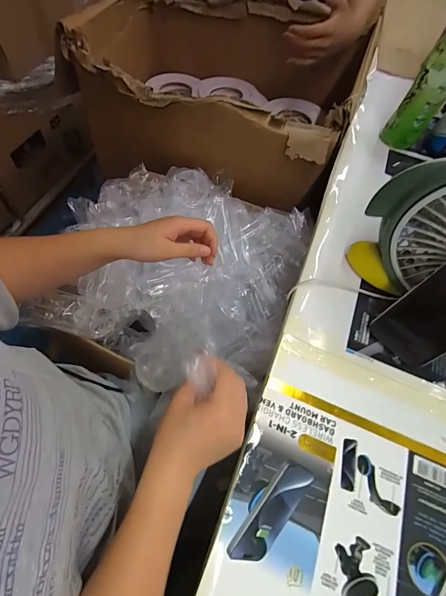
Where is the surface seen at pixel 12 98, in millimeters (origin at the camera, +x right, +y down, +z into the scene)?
(-712, -665, 960)

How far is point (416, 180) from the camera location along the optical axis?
0.382 meters

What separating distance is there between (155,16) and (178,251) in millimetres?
879

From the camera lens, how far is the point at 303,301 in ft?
1.511

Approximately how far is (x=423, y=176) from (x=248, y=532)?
16.68 inches

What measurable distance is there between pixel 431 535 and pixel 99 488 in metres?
0.346

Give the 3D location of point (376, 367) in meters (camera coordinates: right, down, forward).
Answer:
(0.190, 0.087, 0.433)

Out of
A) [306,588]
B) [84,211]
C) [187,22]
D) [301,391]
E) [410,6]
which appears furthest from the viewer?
[410,6]

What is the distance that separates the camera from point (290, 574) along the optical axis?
1.051 feet

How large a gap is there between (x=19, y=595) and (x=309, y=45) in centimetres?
93.9

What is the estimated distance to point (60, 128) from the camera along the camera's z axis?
3.981ft

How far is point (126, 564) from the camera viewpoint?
0.906 feet

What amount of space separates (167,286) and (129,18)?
2.391 feet

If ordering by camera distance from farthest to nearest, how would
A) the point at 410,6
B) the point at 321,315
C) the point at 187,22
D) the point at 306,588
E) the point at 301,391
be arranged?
the point at 410,6, the point at 187,22, the point at 321,315, the point at 301,391, the point at 306,588

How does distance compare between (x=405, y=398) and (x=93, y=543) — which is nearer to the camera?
(x=93, y=543)

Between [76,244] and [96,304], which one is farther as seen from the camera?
[96,304]

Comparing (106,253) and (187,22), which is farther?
(187,22)

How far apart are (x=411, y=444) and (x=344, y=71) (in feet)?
2.848

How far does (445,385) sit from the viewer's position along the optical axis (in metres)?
0.437

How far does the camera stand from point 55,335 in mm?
509

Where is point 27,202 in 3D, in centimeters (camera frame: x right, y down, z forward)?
(-81.6, -39.6, 120.1)

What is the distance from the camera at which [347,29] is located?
684mm

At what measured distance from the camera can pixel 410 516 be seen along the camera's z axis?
14.37 inches
